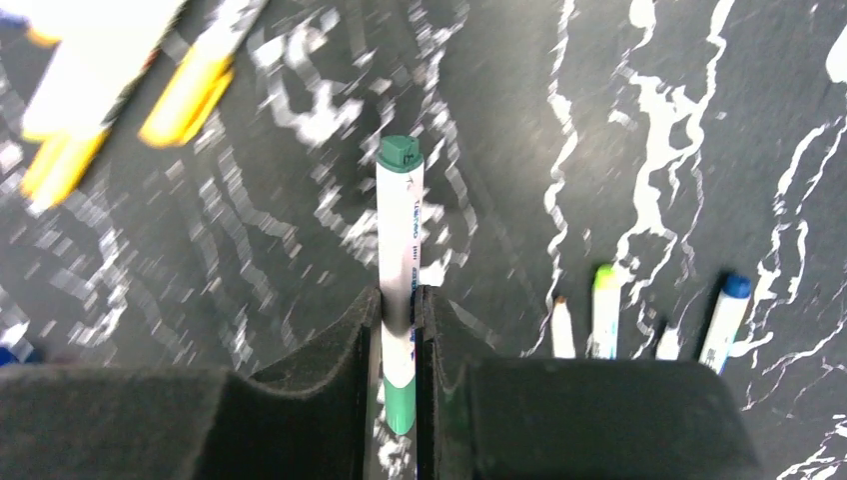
Operator: What's the grasp width for the green cap @ column 401, row 159? Give it in millimetres. Answer in a sentence.
Robot: The width across the green cap @ column 401, row 159 works out to 11 mm.
Operator: camera to the green cap @ column 401, row 159 distance pls
Give it in millimetres. Answer in a sentence.
Robot: The camera's distance to the green cap @ column 401, row 159 comes out to 114 mm.
